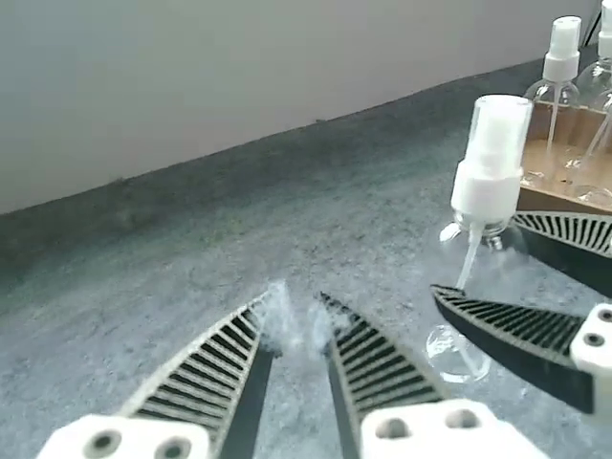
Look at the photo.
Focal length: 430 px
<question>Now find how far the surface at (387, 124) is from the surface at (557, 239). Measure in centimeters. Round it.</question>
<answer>Around 35 cm, point to point.</answer>
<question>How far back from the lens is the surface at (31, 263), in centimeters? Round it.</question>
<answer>Roughly 40 cm.</answer>
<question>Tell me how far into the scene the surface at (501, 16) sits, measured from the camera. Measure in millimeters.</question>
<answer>I'd say 532 mm.</answer>
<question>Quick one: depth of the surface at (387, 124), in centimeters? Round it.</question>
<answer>50 cm, roughly.</answer>
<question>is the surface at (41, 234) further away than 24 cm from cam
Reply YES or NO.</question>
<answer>YES.</answer>
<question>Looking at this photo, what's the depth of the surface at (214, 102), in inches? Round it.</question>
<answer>Around 19 in.</answer>
